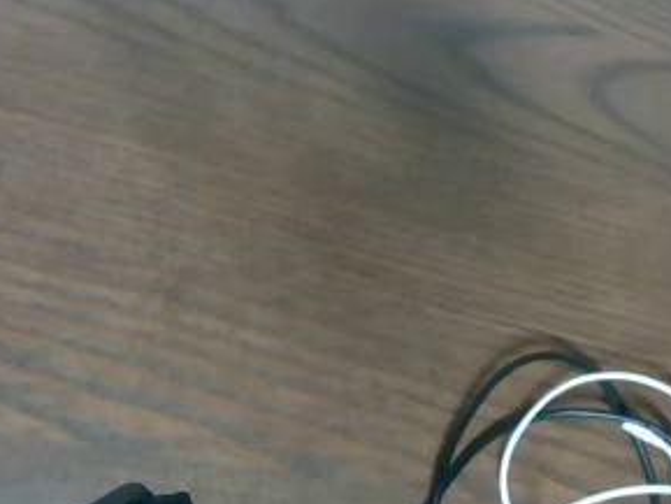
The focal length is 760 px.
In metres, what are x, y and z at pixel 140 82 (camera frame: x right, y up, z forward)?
(-0.093, 0.083, 0.396)

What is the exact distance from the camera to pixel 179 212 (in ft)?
1.25

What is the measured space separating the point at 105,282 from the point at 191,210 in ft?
0.17

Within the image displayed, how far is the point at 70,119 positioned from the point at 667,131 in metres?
0.33

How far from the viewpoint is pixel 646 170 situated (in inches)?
16.75

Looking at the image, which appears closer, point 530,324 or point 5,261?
point 5,261

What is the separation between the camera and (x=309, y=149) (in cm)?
39.9

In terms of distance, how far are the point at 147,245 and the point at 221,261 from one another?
34 millimetres

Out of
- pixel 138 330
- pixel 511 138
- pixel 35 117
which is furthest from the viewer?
pixel 511 138

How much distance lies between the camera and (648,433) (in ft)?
1.21

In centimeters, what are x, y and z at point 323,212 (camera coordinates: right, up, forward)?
(-0.4, 2.0, 38.9)

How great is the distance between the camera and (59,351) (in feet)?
1.16

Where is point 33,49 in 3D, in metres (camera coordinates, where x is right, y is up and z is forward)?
(-0.141, 0.096, 0.394)

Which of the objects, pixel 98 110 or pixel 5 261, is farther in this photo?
pixel 98 110

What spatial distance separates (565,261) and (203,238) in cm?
18.8

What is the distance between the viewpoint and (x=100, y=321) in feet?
1.18

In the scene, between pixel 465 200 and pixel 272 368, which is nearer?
pixel 272 368

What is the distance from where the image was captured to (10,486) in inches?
13.24

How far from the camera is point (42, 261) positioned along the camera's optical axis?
365 millimetres

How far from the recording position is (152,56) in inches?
15.80

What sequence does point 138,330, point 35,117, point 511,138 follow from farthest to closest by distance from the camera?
point 511,138 > point 35,117 > point 138,330

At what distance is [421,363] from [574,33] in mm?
227

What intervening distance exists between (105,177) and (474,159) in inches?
7.29
